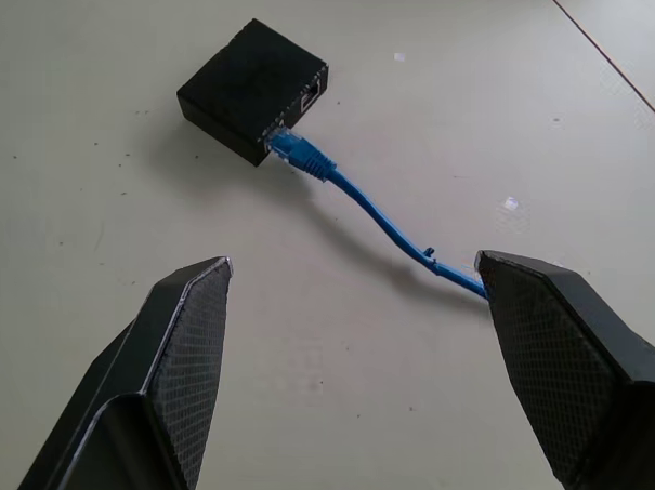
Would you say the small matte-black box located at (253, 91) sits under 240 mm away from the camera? yes
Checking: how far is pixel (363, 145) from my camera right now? 207 mm
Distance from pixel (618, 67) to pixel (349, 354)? 225 mm
